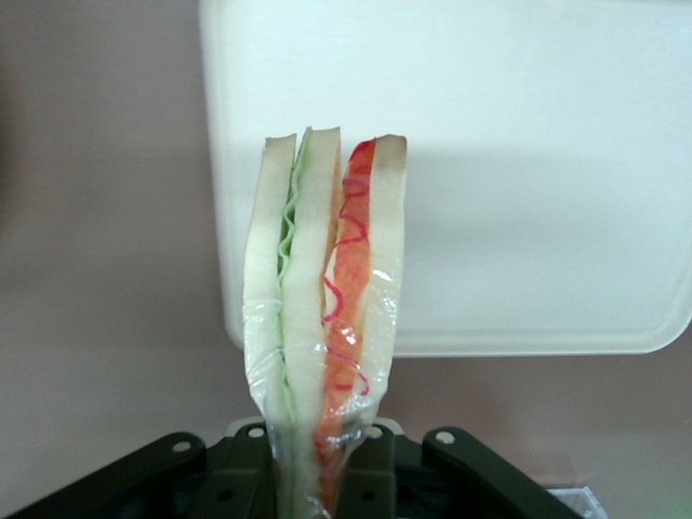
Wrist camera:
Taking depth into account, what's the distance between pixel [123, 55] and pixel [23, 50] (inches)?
2.2 inches
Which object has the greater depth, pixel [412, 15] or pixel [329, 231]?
Pixel [412, 15]
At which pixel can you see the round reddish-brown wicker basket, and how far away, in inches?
No round reddish-brown wicker basket in view
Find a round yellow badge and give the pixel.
No round yellow badge in view
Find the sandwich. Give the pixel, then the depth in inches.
[325, 314], 4.3 inches
